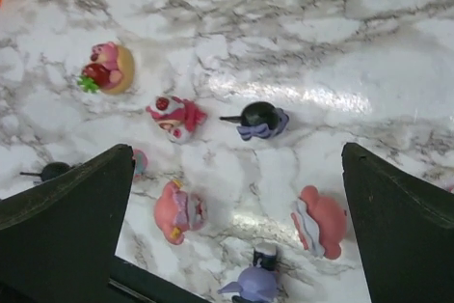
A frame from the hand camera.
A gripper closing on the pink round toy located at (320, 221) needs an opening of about 45 mm.
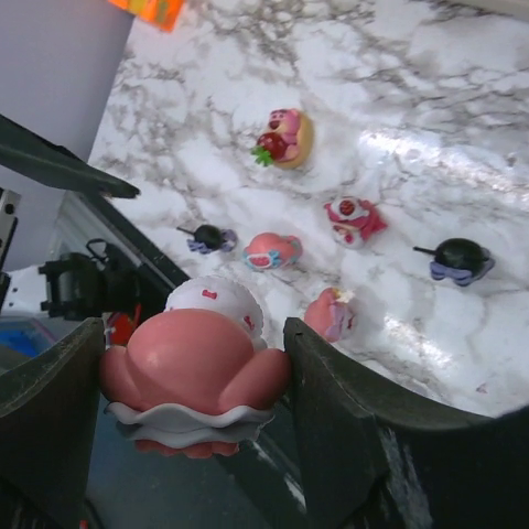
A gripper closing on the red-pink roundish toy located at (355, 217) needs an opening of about 50 mm.
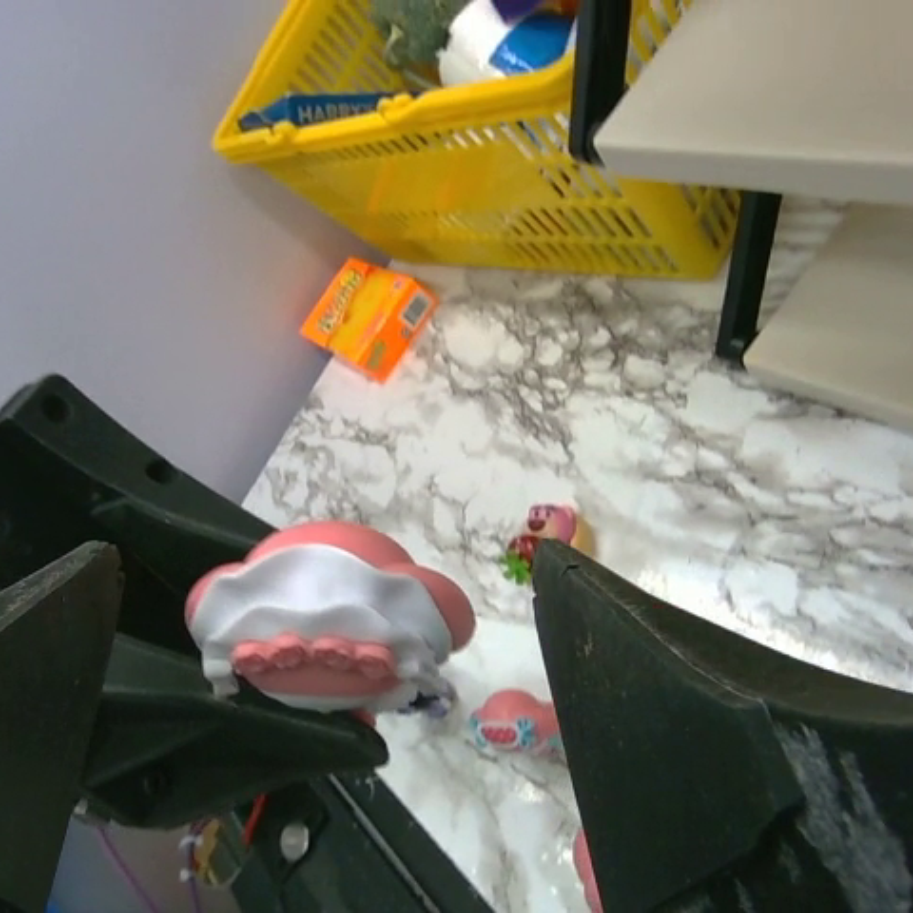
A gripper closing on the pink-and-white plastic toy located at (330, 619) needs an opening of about 40 mm.
